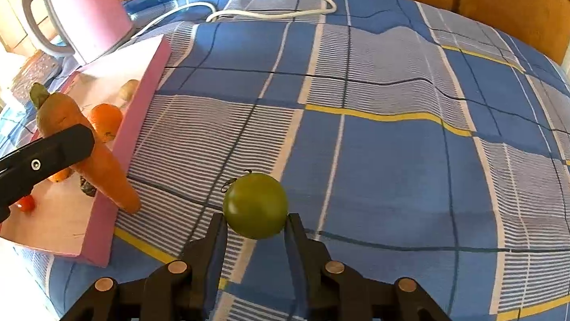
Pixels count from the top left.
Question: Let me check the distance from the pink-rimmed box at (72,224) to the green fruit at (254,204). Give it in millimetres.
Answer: 185 millimetres.

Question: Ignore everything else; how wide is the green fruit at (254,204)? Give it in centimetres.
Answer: 3.2 centimetres.

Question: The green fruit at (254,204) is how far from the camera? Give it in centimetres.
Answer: 11.3 centimetres.

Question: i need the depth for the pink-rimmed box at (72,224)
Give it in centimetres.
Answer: 17.5 centimetres.

